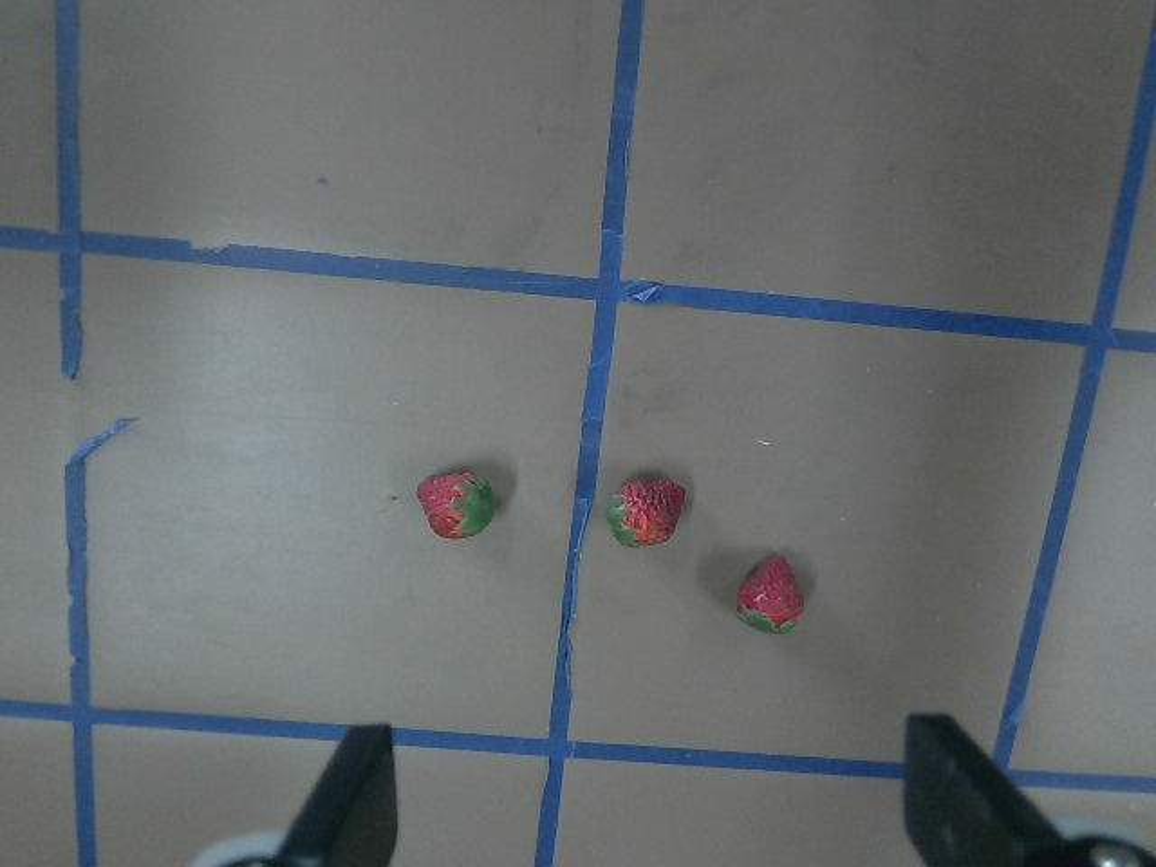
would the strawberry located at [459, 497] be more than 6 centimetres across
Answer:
No
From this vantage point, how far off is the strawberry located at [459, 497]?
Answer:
Around 37.8 centimetres
